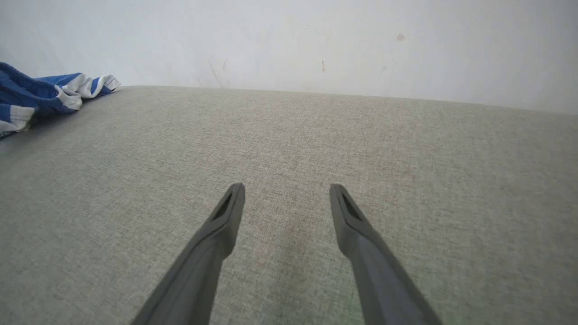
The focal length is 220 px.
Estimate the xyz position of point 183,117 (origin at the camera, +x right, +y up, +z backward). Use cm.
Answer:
(-12.4, 5.1, -26.5)

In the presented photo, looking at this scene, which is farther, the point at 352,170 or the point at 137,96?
the point at 137,96

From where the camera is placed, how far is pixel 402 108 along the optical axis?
0.239 meters

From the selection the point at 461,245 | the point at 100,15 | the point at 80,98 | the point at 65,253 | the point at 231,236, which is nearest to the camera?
the point at 231,236

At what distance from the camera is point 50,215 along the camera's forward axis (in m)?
0.161

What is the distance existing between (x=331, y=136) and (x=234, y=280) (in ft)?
0.456

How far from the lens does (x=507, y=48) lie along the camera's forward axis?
29.4 centimetres

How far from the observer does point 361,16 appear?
33.9 cm

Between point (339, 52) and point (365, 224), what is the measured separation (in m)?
0.375

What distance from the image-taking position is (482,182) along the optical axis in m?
0.143

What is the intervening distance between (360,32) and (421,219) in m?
0.333

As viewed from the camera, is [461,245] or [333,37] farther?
[333,37]

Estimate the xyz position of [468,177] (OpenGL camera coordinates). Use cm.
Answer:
(12.2, -1.1, -14.8)

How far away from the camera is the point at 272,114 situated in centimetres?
25.1

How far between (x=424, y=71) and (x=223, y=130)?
0.333 meters

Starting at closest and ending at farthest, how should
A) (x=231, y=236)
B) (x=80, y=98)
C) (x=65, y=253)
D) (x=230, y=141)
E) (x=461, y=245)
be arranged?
(x=231, y=236) → (x=461, y=245) → (x=65, y=253) → (x=230, y=141) → (x=80, y=98)

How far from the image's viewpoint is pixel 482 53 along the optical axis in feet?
1.014

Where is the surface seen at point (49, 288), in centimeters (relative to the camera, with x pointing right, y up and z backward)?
(-13.6, -7.3, -11.9)

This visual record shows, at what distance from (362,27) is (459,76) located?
0.170 meters

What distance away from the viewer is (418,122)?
21.1 cm

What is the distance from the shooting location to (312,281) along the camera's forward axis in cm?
10.7

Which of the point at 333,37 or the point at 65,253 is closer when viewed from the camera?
the point at 65,253

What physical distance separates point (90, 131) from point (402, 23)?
44.7cm
